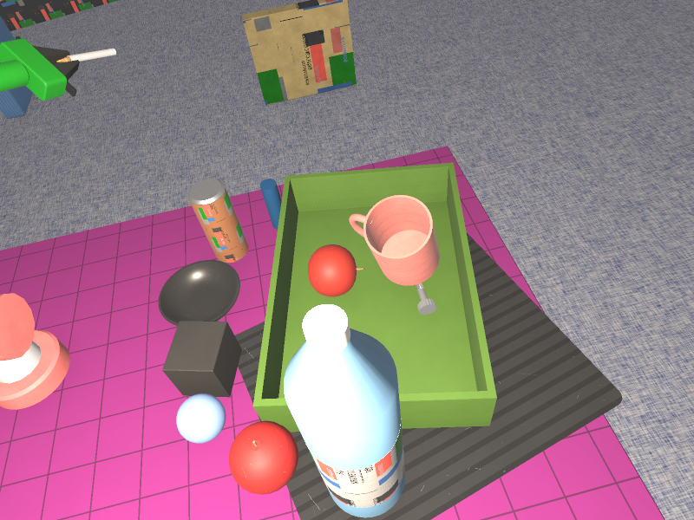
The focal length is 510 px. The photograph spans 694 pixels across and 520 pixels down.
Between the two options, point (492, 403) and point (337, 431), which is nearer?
point (337, 431)

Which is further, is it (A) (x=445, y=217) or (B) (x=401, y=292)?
(A) (x=445, y=217)

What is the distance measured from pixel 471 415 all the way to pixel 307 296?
283mm

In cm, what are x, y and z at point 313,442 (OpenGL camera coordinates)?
(-2.6, -14.1, -39.3)

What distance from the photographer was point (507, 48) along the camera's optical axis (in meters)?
2.256

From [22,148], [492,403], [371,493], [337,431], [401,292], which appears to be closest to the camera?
[337,431]

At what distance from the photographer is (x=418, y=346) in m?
0.660

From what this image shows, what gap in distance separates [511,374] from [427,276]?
0.165 m

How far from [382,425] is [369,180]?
482 millimetres

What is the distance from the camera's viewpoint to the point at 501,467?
0.556 metres

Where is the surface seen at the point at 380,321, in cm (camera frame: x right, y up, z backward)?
(4.5, -8.3, -69.1)

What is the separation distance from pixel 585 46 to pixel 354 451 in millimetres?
2337

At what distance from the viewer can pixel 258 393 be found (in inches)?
22.21

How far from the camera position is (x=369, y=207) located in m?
0.834

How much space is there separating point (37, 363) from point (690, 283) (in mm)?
1520

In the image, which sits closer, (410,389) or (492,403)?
(492,403)

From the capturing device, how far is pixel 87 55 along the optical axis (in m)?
0.929

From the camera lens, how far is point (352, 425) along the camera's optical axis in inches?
14.18

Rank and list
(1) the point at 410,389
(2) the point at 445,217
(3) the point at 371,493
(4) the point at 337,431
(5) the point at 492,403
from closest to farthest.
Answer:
(4) the point at 337,431 → (3) the point at 371,493 → (5) the point at 492,403 → (1) the point at 410,389 → (2) the point at 445,217

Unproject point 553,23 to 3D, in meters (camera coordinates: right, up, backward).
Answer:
(0.954, 1.090, -2.350)

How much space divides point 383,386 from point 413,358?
11.40 inches

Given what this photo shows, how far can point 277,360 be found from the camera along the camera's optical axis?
0.640 m

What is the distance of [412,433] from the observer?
1.940 ft
